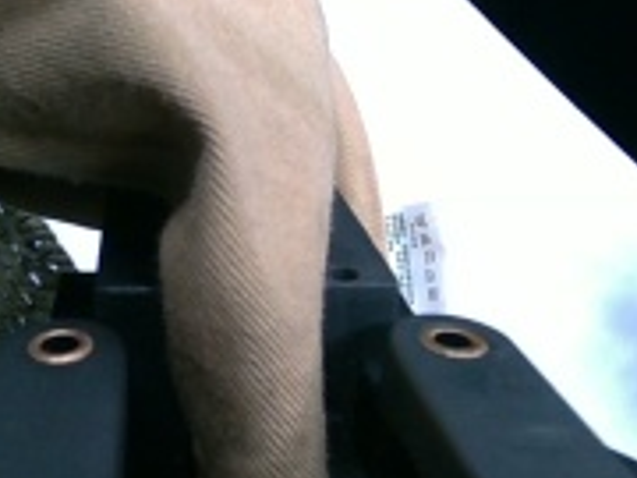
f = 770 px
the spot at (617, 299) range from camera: 549 millimeters
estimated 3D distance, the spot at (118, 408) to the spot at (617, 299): 525 millimeters
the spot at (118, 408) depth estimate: 69 millimeters
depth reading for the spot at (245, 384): 79 millimeters
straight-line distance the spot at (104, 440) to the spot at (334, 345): 35 millimeters
